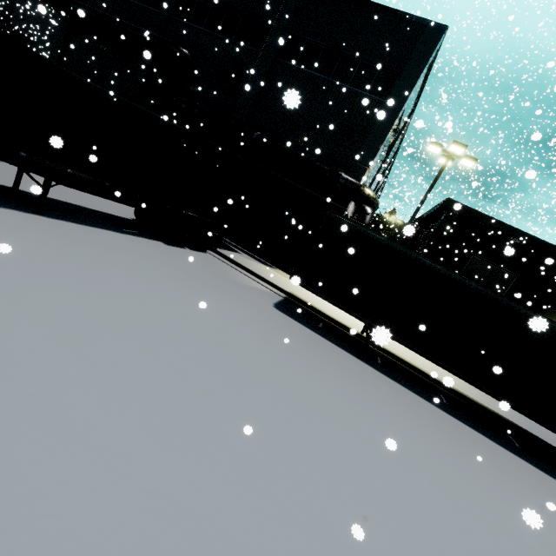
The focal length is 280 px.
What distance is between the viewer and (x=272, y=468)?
12.1ft

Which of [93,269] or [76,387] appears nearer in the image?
[76,387]

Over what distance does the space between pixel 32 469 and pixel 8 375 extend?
1.24m

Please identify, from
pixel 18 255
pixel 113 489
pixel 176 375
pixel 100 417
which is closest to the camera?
pixel 113 489

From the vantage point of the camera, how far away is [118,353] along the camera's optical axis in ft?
13.9

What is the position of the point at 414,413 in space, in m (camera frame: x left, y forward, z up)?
(-3.79, 7.70, -3.74)

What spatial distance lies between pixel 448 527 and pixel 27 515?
5.40 m

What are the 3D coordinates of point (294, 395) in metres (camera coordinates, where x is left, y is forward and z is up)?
(-0.32, 5.53, -2.34)

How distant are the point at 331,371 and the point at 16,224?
8.45 m

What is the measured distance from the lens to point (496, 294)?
845 cm

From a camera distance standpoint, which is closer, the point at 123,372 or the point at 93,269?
the point at 123,372

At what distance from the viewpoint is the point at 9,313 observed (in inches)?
154

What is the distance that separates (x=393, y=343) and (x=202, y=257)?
9.77 metres

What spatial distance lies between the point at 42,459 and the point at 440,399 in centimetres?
1128

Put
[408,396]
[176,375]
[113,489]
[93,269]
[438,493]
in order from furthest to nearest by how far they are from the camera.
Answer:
[408,396]
[93,269]
[438,493]
[176,375]
[113,489]

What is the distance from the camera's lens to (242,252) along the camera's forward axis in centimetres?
1627

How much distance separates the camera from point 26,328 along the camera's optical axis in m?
3.80

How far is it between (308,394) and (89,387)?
13.1 ft

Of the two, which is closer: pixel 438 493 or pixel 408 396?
pixel 438 493

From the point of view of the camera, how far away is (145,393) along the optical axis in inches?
149

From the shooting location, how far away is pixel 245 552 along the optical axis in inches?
104

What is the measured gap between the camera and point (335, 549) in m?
3.10

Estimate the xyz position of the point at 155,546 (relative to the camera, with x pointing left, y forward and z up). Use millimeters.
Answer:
(1046, 2365, -2288)
